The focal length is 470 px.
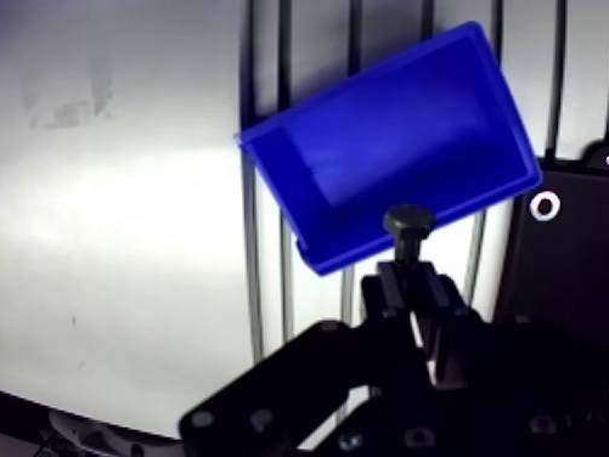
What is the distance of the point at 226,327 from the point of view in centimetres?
39.7

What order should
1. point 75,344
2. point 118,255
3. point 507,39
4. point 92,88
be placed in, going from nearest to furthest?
point 507,39 → point 92,88 → point 118,255 → point 75,344

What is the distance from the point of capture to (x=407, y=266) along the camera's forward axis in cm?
17.2

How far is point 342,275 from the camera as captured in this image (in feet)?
1.228

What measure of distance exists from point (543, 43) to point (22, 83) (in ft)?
1.385

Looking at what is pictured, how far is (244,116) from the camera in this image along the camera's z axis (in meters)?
0.329

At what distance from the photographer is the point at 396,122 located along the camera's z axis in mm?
322

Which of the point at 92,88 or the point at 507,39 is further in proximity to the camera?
the point at 92,88

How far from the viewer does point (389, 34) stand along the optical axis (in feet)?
0.990

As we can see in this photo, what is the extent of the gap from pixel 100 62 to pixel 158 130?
76mm

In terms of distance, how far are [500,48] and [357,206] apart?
159 mm

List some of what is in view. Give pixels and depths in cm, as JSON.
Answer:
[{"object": "blue bin", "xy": [399, 139], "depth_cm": 32.6}]

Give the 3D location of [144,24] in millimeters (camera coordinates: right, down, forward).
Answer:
(-121, -152, 311)

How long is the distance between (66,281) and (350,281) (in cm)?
27.0

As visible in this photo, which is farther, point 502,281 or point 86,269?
point 86,269

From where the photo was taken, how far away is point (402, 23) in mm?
297

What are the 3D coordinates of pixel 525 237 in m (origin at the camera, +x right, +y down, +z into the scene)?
(0.172, 0.007, 0.334)

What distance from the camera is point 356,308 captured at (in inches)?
15.12
